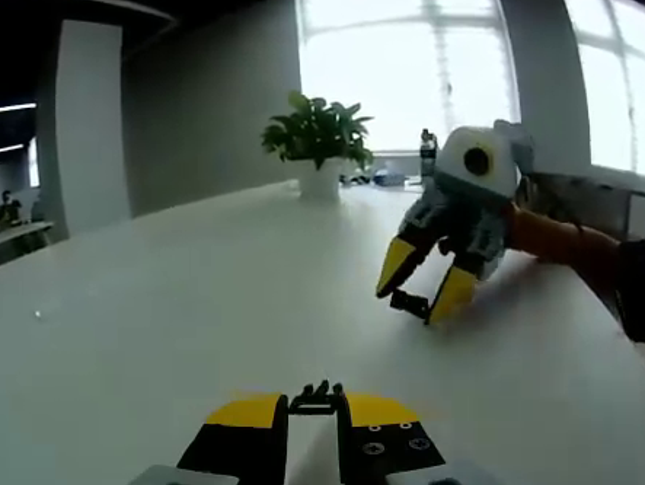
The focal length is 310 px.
What is the depth value of pixel (223, 239), in metres? 0.567 meters.
How far into the scene is pixel (450, 56), counting from the camera, in metres? 2.115 meters.
Depth check: which is nearer the camera, pixel (389, 42) or pixel (299, 99)? Pixel (299, 99).
Which object, pixel (243, 337) or pixel (357, 108), has more distance to the camera? Pixel (357, 108).
Where along the depth axis is pixel (497, 446), counting from the camera, in metres? 0.110 meters.
